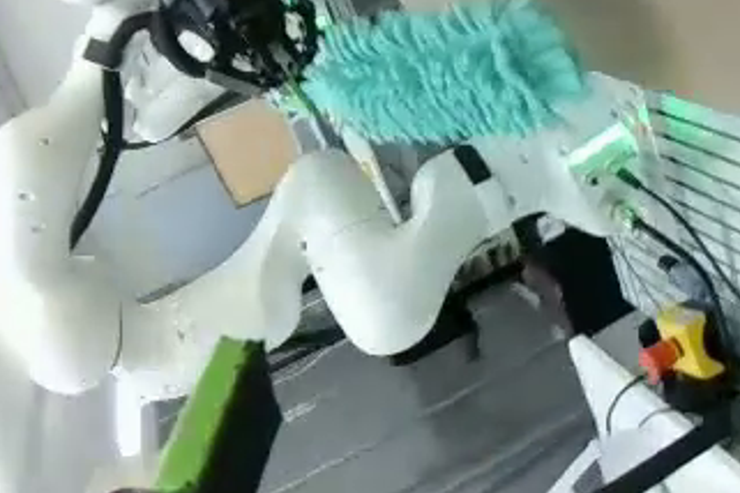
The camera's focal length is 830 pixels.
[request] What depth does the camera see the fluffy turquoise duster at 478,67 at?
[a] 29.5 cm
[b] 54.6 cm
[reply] b
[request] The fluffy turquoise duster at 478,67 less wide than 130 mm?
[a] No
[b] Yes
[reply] b
